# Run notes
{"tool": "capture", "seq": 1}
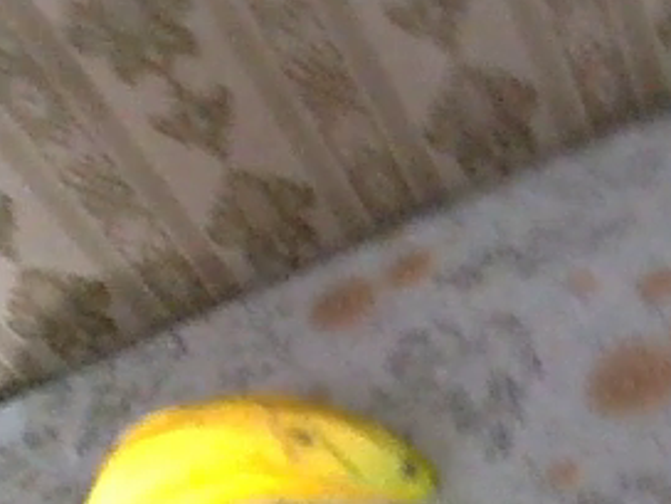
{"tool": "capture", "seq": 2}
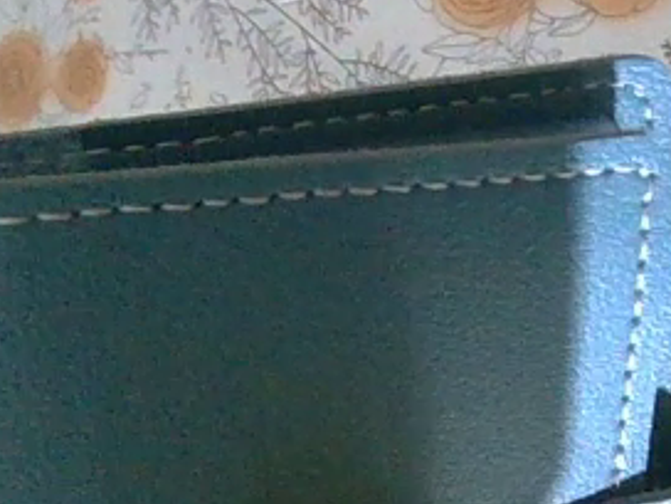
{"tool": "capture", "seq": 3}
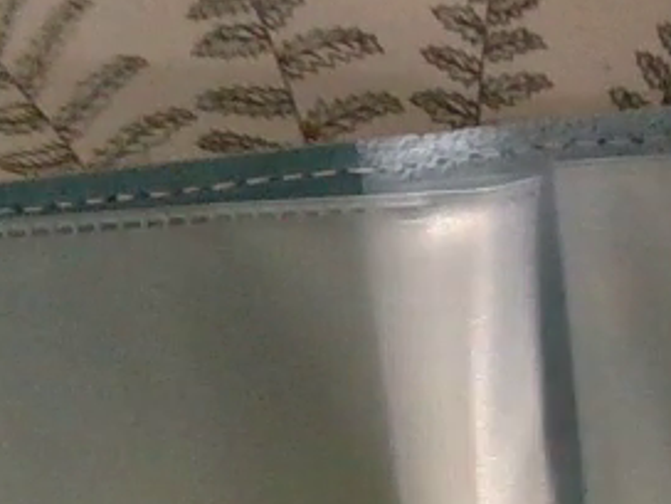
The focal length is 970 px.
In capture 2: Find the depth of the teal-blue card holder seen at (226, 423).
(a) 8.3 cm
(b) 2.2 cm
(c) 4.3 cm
(a) 8.3 cm
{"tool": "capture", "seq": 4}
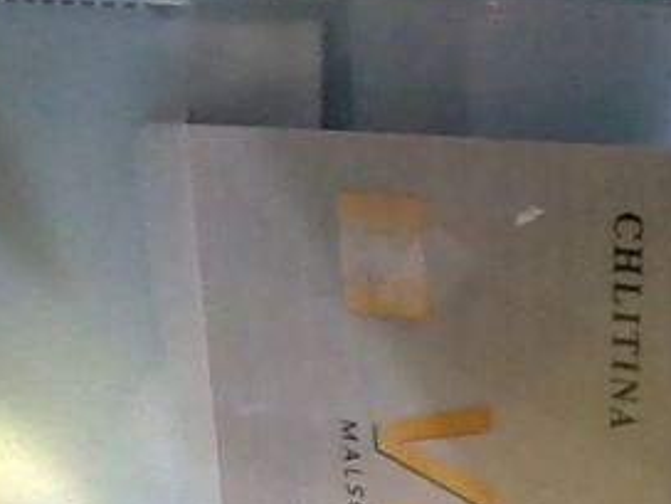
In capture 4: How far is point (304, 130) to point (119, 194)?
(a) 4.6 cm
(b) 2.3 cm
(b) 2.3 cm
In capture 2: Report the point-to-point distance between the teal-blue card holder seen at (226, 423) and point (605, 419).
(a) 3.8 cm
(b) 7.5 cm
(a) 3.8 cm
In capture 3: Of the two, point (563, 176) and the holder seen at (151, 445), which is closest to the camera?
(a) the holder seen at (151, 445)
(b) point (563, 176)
(b) point (563, 176)
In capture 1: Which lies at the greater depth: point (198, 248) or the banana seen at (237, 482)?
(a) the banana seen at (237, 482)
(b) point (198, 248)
(b) point (198, 248)
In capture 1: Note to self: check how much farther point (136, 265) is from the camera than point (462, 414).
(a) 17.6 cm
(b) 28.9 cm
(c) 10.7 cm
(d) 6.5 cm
(a) 17.6 cm
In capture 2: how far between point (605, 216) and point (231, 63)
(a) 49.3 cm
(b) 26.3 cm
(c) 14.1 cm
(b) 26.3 cm
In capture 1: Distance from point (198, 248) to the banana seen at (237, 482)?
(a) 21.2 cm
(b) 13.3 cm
(a) 21.2 cm
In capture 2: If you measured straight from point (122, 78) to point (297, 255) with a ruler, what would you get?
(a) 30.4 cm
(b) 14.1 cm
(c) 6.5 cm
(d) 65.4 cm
(a) 30.4 cm
